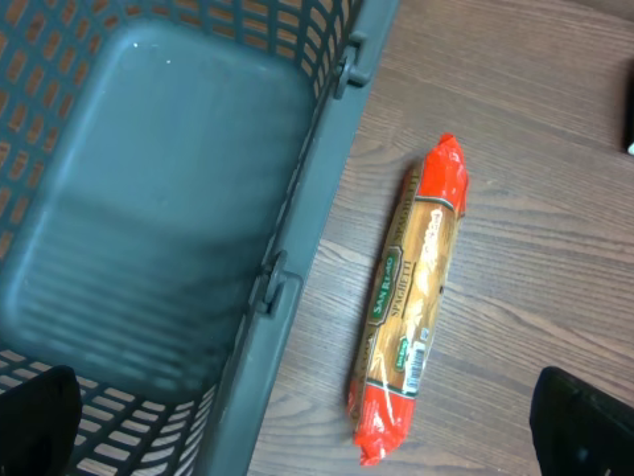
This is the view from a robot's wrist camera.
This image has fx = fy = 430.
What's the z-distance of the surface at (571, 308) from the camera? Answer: 18.3 in
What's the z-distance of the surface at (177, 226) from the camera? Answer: 16.5 in
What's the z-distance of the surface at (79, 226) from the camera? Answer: 16.2 in
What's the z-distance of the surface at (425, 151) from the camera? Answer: 18.8 in
